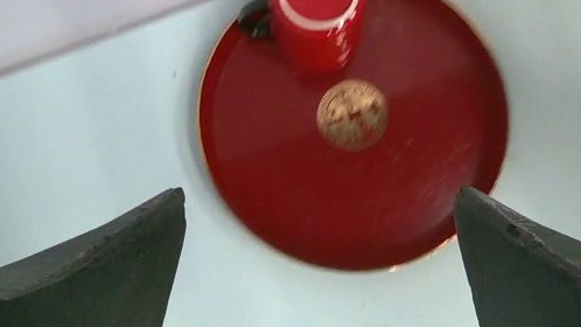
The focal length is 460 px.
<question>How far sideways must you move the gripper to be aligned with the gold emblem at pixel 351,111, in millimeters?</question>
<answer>right: 29 mm</answer>
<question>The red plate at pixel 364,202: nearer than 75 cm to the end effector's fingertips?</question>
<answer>yes</answer>
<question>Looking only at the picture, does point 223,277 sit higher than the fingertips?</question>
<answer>no</answer>
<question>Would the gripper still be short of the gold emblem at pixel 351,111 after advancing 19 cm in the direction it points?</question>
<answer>yes</answer>
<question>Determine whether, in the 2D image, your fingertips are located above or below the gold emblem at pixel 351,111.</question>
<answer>below</answer>
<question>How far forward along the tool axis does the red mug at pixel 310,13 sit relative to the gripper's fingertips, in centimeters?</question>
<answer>about 25.0 cm</answer>
